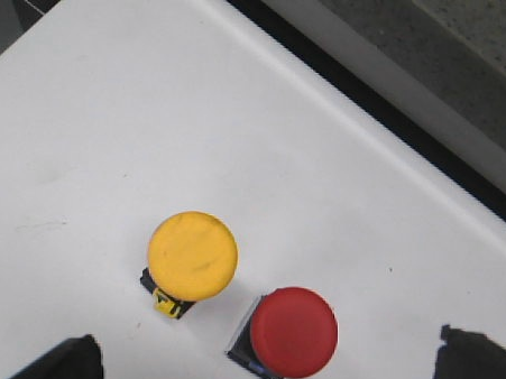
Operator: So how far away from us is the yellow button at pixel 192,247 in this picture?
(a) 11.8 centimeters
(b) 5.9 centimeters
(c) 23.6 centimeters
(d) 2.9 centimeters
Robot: c
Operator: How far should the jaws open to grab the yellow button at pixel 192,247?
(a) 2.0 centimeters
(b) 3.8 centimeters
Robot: b
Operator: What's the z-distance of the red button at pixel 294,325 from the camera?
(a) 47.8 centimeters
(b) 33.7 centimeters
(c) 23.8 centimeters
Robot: c
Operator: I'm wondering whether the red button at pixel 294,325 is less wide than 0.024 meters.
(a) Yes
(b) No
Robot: b
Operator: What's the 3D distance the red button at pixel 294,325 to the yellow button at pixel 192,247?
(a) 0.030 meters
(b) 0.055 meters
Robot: b
